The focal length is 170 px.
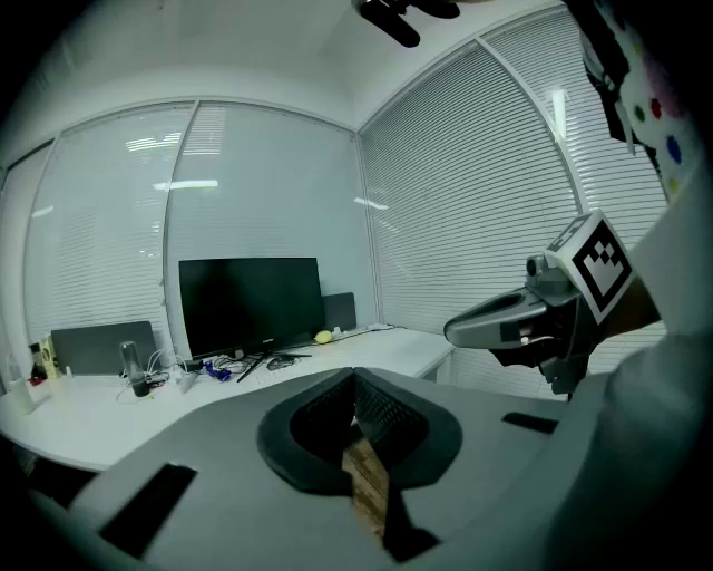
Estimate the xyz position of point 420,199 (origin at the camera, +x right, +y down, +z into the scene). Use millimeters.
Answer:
(359, -473, 832)

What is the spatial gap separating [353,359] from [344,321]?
0.365 meters

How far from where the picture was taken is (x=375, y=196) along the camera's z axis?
1.121m

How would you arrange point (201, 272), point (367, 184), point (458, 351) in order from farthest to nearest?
point (367, 184)
point (458, 351)
point (201, 272)

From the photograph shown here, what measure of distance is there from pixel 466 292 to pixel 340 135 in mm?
1428

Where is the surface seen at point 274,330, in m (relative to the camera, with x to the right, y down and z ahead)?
(-0.343, 0.195, 0.663)

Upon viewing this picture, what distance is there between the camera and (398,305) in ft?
3.583

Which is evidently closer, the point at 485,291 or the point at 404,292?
the point at 485,291

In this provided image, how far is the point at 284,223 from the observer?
33.91 inches

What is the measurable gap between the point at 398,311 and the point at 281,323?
2.416 ft

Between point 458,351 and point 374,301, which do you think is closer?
point 458,351

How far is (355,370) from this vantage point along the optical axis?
0.339ft

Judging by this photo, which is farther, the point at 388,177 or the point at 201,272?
the point at 388,177

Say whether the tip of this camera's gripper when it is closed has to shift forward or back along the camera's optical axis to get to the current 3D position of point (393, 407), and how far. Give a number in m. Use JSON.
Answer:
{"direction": "back", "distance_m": 0.044}

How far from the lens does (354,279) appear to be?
3.662 ft

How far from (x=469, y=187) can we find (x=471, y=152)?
0.172 meters

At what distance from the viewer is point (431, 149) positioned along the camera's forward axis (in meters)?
0.700

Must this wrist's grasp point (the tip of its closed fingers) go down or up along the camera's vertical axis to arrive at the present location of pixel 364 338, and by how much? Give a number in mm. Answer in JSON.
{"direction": "down", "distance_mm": 241}

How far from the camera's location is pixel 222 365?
0.544m

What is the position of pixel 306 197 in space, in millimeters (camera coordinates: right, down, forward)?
(-293, -528, 933)

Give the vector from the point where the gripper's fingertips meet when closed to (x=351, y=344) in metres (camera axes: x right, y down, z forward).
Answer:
(-0.027, 0.250, 0.723)

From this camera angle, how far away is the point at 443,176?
27.12 inches

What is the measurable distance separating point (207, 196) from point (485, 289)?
1.385 m

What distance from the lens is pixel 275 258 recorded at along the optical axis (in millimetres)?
691

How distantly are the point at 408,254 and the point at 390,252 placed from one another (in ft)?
0.487

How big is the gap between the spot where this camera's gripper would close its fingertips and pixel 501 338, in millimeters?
123

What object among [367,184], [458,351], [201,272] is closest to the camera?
[201,272]
